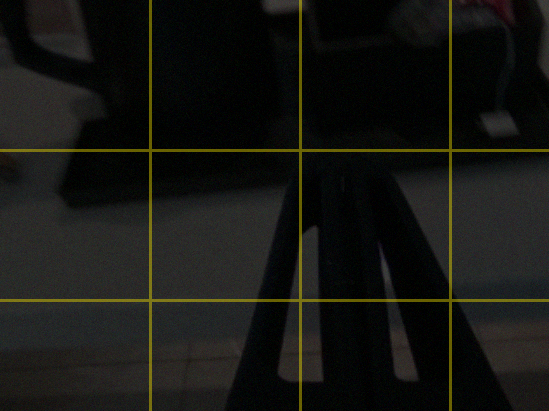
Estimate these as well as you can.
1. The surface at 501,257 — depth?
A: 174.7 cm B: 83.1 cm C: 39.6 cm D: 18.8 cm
C
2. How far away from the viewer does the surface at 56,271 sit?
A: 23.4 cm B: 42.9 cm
B
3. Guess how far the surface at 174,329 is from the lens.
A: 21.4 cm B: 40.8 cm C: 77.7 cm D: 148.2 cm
B
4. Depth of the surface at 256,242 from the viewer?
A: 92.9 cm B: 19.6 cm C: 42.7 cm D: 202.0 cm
C
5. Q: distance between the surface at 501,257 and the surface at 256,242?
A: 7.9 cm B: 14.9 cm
B
